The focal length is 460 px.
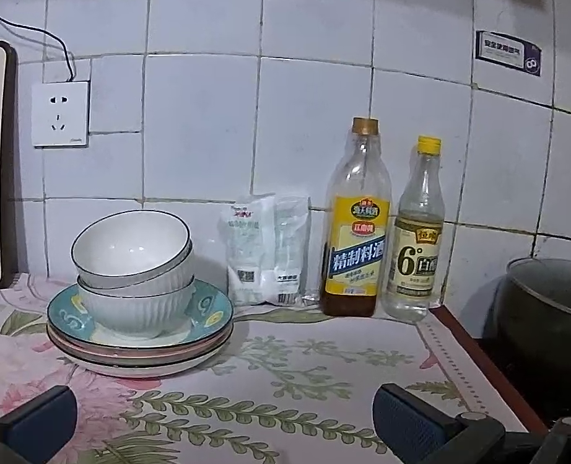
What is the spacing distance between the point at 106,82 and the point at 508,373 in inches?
25.25

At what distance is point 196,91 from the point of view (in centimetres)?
58.8

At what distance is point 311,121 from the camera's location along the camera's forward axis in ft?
2.00

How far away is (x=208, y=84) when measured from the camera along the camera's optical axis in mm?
587

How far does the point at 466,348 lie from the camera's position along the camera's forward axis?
544 mm

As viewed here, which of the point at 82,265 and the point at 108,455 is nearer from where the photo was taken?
the point at 108,455

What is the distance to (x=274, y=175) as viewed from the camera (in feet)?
2.04

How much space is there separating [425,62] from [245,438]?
52.8 centimetres

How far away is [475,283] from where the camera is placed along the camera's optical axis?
68.0 centimetres

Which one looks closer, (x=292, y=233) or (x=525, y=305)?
(x=525, y=305)

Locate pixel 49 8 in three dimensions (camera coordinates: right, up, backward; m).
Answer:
(-0.316, 0.328, -0.537)

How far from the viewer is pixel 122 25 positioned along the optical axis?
0.56 meters

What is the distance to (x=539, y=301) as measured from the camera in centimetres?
46.1

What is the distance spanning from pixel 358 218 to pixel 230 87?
23.7 centimetres

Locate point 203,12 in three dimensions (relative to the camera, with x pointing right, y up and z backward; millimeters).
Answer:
(-100, 296, -562)

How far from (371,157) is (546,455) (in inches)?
21.01

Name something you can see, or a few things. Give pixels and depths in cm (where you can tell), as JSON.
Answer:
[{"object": "yellow-labelled bottle", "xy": [358, 228], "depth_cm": 58.2}, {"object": "white packet", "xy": [269, 253], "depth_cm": 60.4}, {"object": "clear bottle", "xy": [417, 240]}]
